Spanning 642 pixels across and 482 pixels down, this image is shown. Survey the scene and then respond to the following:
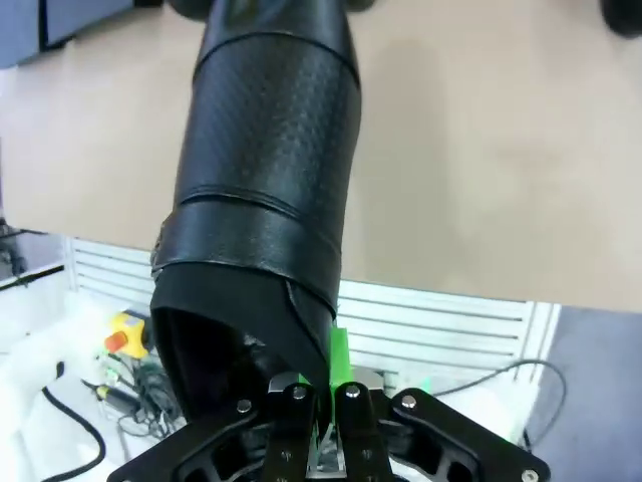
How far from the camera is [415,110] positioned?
0.349 metres

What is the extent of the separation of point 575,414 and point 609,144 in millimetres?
1470

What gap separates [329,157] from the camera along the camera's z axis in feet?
0.390

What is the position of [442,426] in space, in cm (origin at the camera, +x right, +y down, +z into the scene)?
(3.3, 4.7, 8.5)

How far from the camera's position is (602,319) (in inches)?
43.12

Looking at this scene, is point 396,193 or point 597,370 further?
point 597,370

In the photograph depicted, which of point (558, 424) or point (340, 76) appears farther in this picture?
point (558, 424)

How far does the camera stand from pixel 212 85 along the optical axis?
119mm

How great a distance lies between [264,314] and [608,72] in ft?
1.399

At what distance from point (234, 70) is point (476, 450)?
138 millimetres

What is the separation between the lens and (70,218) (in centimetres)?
53.5

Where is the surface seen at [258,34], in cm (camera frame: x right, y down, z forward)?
(-2.3, -7.9, 11.7)

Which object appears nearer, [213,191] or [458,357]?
[213,191]

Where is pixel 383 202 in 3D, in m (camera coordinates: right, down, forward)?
(0.068, -0.049, 0.381)

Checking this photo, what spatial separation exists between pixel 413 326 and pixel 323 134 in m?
0.479

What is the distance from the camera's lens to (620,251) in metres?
0.311

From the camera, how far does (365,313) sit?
0.563 metres

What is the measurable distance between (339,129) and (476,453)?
0.109m

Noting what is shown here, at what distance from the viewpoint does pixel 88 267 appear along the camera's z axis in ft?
2.439

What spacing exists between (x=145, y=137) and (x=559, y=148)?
0.512 m

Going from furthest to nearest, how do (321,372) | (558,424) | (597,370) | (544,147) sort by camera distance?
(558,424)
(597,370)
(544,147)
(321,372)

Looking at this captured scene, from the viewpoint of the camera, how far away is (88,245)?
0.729m

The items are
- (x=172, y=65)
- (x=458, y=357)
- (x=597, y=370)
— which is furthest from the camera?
(x=597, y=370)
